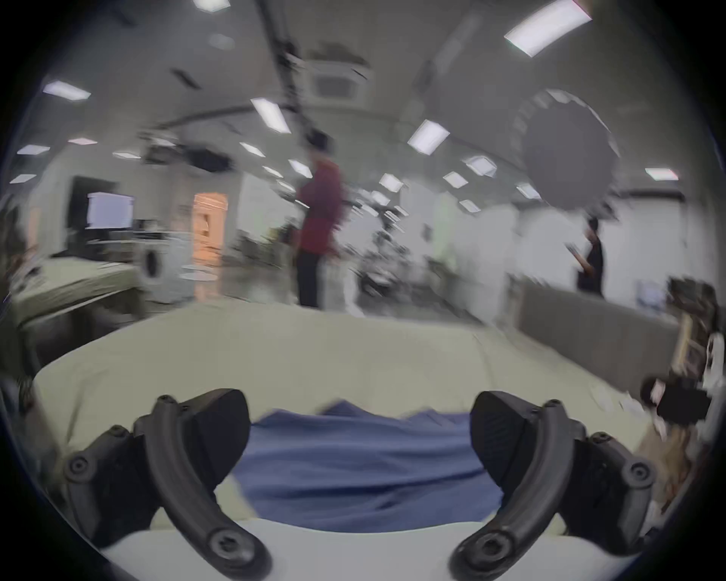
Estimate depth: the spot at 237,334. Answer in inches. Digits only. 26.1
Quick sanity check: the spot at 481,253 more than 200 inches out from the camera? no
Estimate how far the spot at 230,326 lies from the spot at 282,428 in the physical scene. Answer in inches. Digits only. 21.5
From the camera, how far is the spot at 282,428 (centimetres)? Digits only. 31.5
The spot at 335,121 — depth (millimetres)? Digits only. 5801
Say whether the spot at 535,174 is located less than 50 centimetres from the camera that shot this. no
